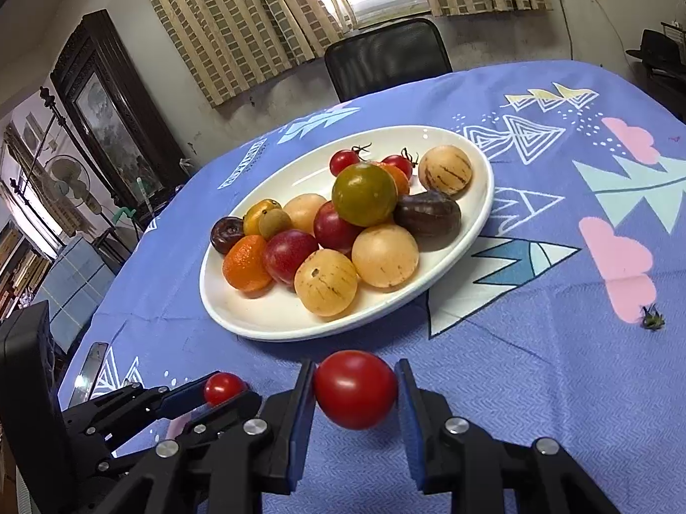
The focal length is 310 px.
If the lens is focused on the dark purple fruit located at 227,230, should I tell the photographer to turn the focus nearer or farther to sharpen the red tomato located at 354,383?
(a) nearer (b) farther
a
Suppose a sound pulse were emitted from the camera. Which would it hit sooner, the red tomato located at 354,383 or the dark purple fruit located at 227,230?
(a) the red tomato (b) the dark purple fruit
a
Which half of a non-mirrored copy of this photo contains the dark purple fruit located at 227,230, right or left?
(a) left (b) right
a
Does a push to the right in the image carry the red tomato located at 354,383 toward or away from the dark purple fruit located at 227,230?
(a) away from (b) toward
a
